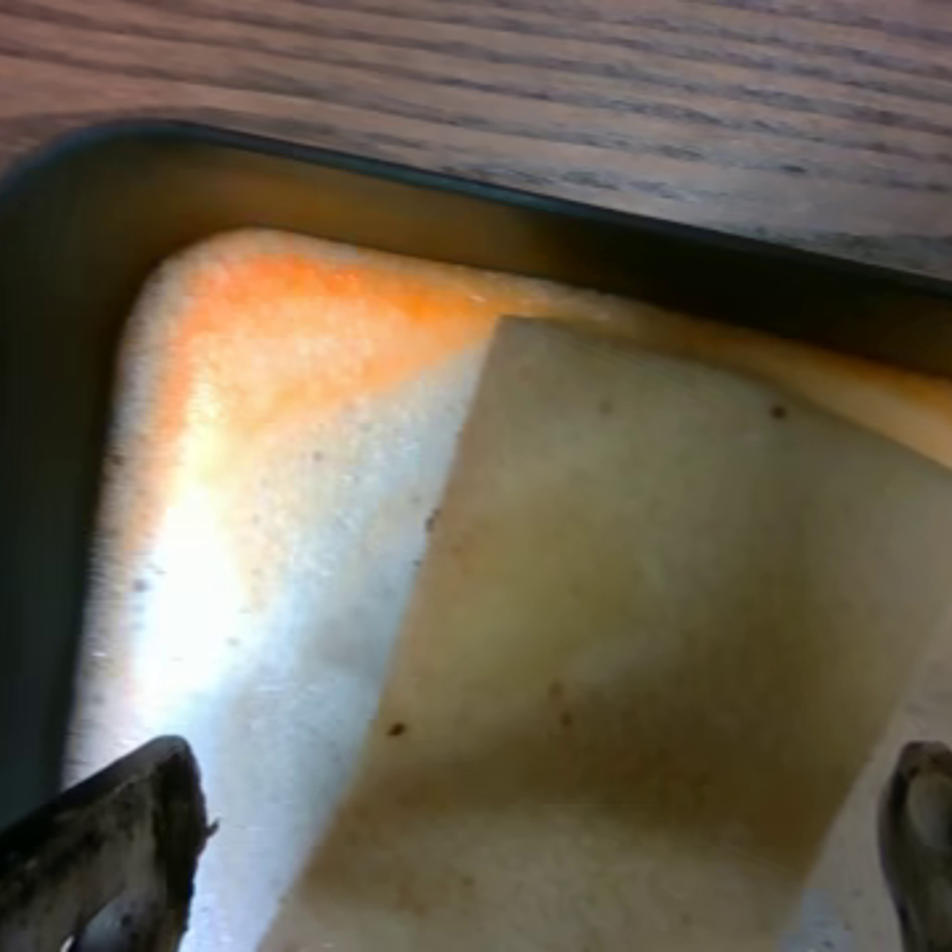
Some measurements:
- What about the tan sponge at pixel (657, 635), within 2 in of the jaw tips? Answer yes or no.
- yes
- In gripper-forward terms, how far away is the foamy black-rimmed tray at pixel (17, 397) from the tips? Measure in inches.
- approximately 0.8 in
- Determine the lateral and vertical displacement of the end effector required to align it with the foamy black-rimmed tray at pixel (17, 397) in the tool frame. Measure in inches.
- left by 2.4 in, then up by 1.5 in
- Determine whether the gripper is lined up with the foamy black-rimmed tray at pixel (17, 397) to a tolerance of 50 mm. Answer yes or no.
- no
